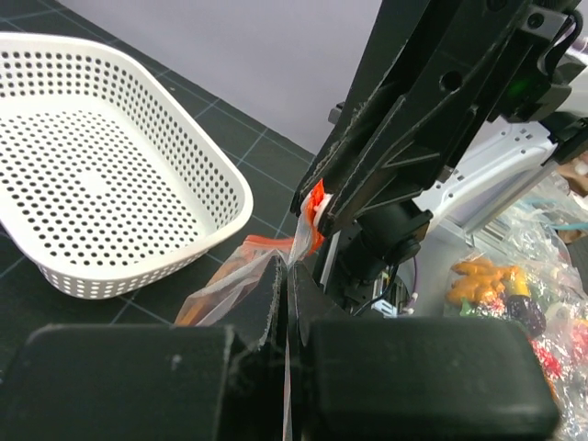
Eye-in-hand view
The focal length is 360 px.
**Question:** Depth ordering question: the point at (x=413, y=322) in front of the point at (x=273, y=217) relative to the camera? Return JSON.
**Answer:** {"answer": true}

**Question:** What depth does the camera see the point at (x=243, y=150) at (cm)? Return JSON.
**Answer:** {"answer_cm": 62.5}

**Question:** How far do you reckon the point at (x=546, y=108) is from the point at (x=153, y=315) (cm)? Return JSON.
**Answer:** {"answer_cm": 39.4}

